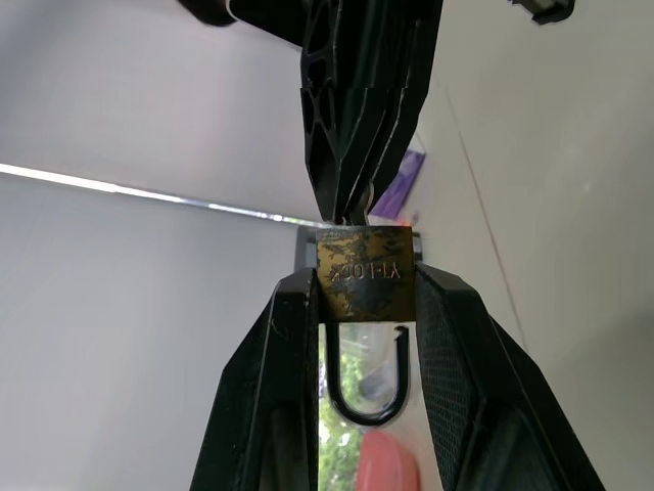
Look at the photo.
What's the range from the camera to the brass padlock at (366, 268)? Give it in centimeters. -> I'd say 9.7 cm.
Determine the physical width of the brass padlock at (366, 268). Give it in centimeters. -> roughly 2.3 cm
